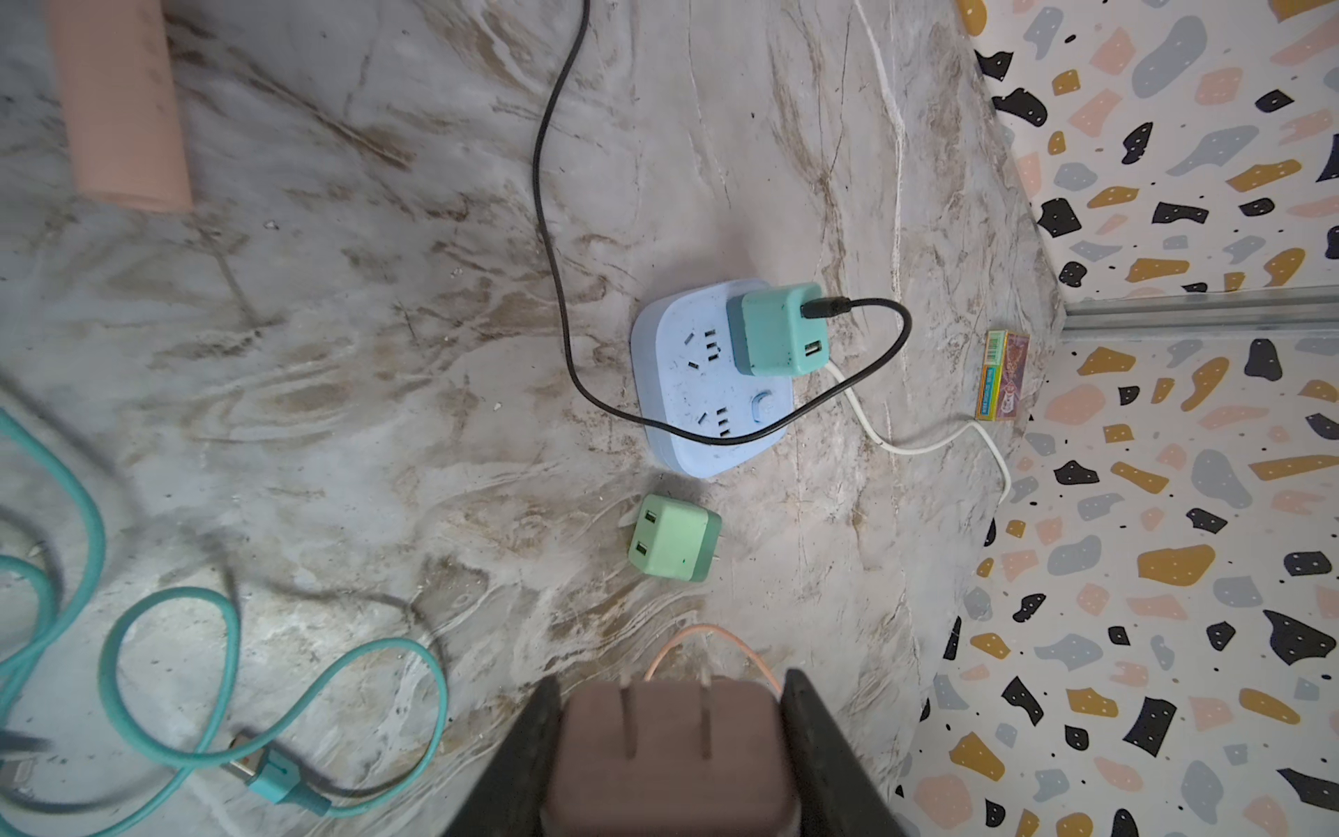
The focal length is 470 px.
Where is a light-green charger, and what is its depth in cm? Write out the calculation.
Pixel: (674, 539)
Edges: (634, 529), (715, 550)
Apparent size = sqrt((715 - 634)**2 + (550 - 529)**2) = 84 px
True size ~ 5.0 cm
Distance = focal length * true size / apparent size = 470 * 5.0 / 84 = 28.0 cm
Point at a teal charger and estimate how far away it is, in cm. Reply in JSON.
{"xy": [772, 333], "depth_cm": 23.4}
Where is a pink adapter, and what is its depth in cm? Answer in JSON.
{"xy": [667, 761], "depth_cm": 7.5}
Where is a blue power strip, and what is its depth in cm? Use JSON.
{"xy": [695, 406], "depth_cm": 25.6}
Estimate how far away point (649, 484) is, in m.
0.284
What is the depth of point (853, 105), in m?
0.333
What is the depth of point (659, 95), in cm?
25.0
